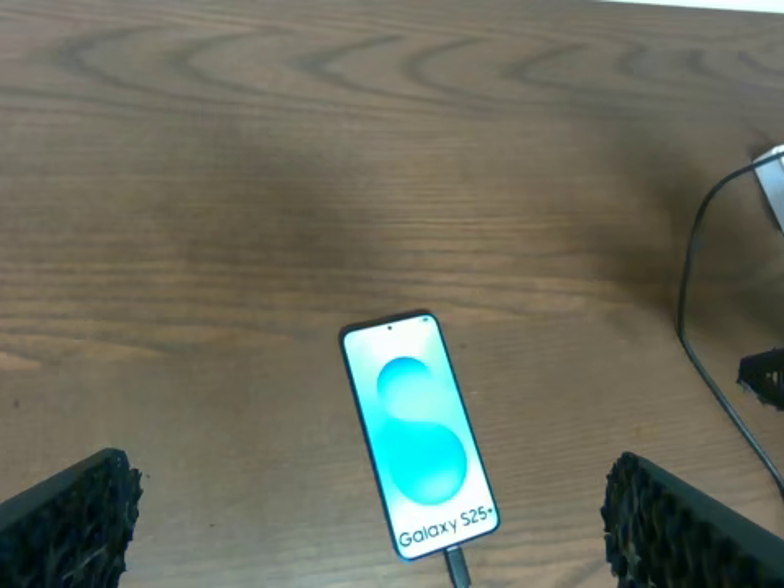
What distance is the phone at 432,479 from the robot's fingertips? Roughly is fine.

It measures 0.28 m.

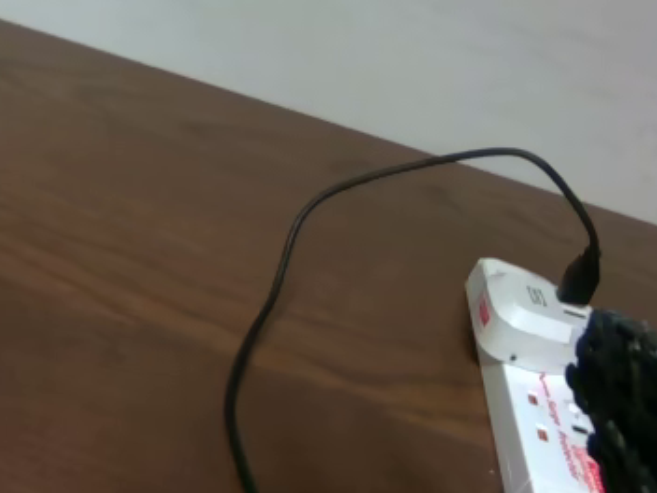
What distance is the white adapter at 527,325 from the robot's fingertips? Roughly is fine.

It measures 0.27 m.

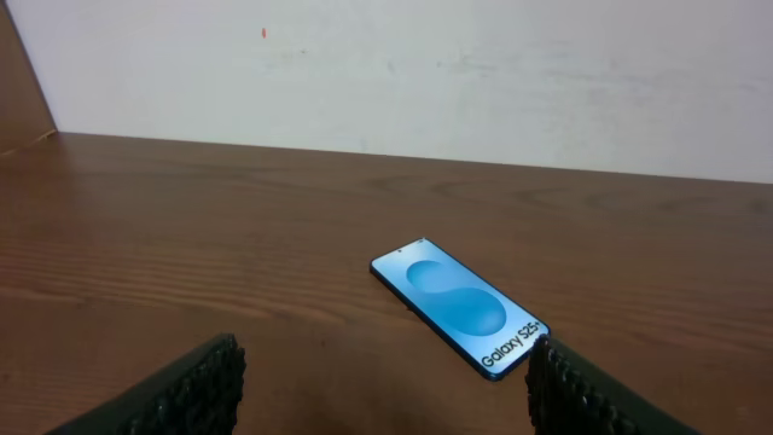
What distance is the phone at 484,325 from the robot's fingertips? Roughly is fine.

It measures 0.24 m.

